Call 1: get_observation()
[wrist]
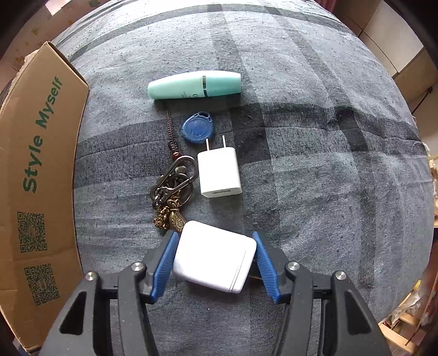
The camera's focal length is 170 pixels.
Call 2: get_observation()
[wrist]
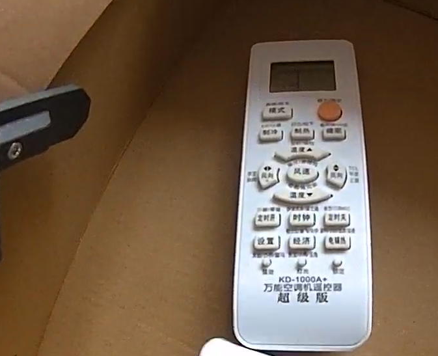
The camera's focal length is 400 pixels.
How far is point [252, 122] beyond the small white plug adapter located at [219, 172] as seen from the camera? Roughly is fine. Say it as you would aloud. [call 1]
twenty-one millimetres

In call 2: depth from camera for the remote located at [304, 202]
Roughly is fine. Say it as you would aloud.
one hundred thirty-seven millimetres

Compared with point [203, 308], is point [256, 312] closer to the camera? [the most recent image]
yes

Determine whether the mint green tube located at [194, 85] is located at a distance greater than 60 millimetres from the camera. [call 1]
yes

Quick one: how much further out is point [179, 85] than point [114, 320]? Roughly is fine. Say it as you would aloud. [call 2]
thirty-two millimetres

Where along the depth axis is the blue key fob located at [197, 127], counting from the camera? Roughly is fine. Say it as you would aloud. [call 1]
one hundred thirty-one millimetres

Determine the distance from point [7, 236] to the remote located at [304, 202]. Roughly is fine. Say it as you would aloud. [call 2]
one hundred eight millimetres

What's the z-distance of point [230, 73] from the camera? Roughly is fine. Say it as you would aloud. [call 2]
one hundred ninety millimetres

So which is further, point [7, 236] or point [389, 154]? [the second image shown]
point [389, 154]

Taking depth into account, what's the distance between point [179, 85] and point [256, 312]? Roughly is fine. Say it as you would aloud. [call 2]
one hundred seventeen millimetres

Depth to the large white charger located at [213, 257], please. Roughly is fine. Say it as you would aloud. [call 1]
one hundred one millimetres

